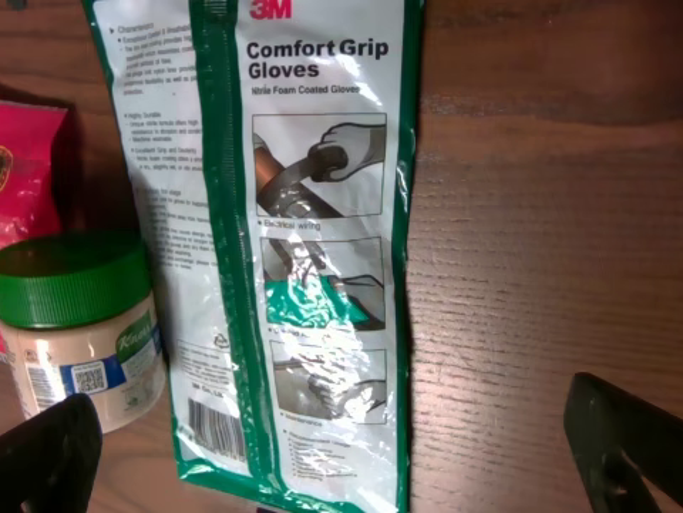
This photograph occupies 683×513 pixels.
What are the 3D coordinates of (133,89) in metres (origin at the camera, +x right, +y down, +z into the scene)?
(-0.089, -0.072, 0.192)

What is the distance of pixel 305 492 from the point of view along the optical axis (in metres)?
0.244

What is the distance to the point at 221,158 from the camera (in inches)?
7.19

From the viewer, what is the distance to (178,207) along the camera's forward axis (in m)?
0.203

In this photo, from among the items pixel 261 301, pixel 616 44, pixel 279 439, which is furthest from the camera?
pixel 279 439

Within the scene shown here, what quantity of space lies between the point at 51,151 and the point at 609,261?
24.3 centimetres

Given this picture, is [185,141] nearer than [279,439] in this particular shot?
Yes

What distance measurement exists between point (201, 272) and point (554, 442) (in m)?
0.170

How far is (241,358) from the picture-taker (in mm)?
217

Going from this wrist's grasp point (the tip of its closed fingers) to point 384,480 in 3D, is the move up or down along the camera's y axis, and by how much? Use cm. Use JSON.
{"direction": "down", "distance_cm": 7.4}

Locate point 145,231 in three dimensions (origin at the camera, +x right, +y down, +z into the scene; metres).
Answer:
(-0.095, -0.012, 0.218)

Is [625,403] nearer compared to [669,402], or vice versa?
[625,403]

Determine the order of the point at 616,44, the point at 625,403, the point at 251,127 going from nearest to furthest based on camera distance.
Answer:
1. the point at 625,403
2. the point at 616,44
3. the point at 251,127

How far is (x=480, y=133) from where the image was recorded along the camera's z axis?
0.546 ft

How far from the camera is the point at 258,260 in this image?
191 mm

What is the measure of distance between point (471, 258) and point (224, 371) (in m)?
0.129

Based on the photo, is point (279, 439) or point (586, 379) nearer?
point (586, 379)

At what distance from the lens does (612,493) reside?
0.276 feet

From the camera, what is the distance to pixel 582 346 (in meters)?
0.181

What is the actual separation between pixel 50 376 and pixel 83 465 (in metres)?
0.126

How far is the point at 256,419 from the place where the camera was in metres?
0.230

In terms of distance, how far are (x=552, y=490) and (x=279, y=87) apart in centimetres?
20.5

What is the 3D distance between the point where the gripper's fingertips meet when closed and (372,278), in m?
0.096

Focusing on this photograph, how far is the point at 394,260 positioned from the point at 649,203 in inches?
3.50

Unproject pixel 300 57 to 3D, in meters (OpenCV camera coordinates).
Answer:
(-0.014, -0.070, 0.162)

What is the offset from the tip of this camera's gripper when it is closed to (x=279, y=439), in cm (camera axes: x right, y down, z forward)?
(-2.6, 5.7, 13.5)

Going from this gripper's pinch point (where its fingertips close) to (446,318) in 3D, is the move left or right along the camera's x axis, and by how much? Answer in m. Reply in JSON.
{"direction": "right", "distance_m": 0.048}
